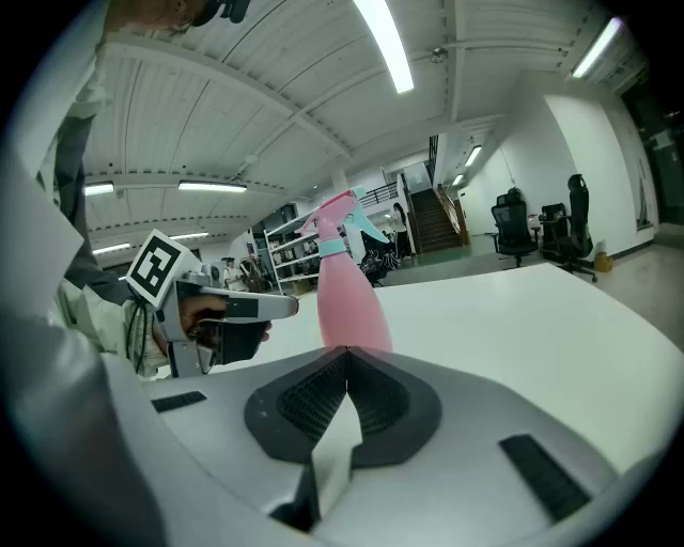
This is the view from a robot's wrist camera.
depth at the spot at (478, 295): 275 millimetres
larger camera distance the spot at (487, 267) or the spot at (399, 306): The spot at (487, 267)
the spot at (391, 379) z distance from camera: 66 millimetres
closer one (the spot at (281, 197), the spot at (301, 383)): The spot at (301, 383)
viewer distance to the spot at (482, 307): 235 millimetres
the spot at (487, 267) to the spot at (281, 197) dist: 4615 millimetres
